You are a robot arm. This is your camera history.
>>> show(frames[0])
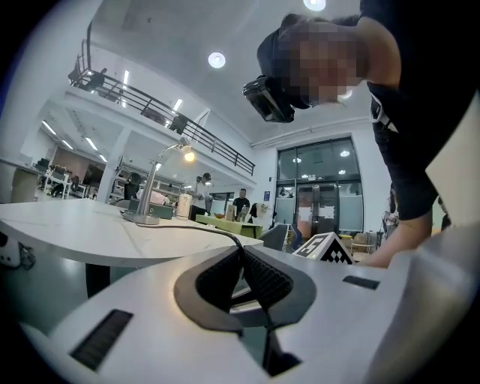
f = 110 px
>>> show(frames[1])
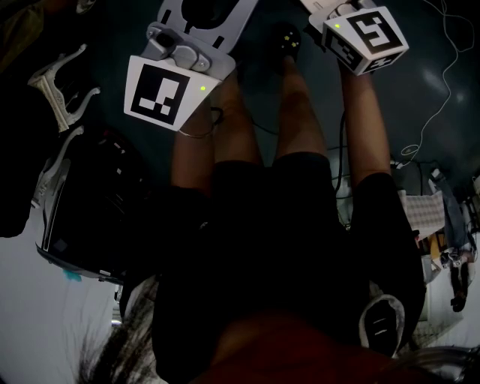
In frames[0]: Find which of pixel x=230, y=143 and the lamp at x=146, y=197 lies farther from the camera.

pixel x=230, y=143

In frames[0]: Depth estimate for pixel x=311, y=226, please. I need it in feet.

approx. 12.1 feet

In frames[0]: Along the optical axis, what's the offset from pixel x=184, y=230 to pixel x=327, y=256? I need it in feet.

approx. -1.0 feet

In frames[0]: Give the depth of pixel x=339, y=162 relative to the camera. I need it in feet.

approx. 11.4 feet

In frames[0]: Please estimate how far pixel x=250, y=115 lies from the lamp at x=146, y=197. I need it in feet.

approx. 18.8 feet

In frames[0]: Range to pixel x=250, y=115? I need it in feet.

approx. 15.6 feet

